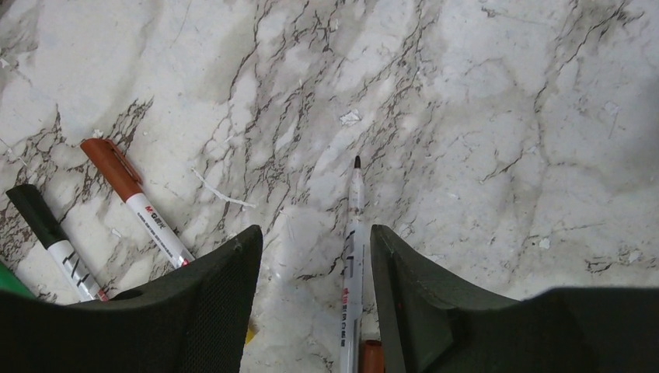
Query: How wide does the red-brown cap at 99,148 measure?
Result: approx. 0.015 meters
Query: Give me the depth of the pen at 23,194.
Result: approx. 0.183 meters
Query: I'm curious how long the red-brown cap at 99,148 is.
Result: approx. 0.039 meters
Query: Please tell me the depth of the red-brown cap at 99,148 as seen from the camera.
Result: approx. 0.184 meters
